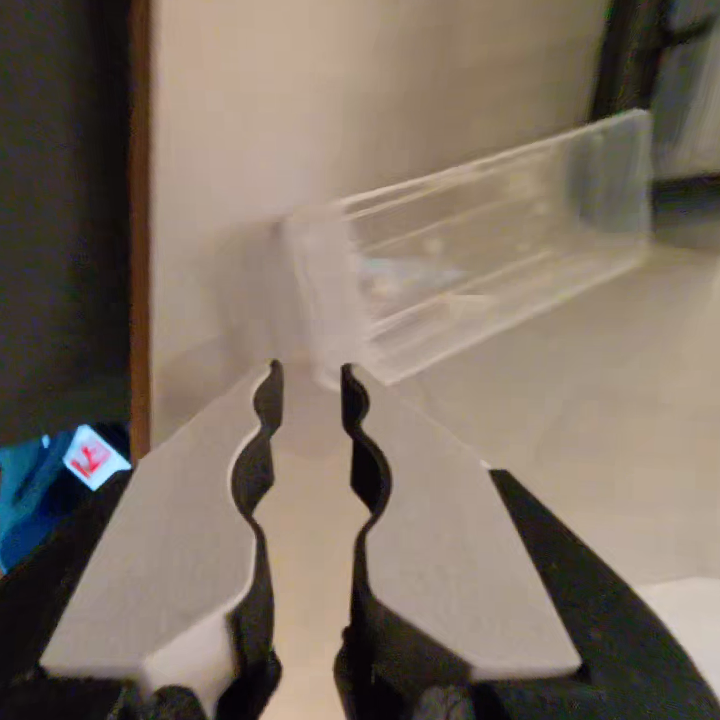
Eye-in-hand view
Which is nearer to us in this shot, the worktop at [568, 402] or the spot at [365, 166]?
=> spot at [365, 166]
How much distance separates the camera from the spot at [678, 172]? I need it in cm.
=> 22.6
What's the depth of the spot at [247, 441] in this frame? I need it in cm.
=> 9.8
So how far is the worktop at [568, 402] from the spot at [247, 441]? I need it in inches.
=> 8.8
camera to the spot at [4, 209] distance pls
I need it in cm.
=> 15.5
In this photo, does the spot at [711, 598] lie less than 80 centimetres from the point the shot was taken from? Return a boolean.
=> True
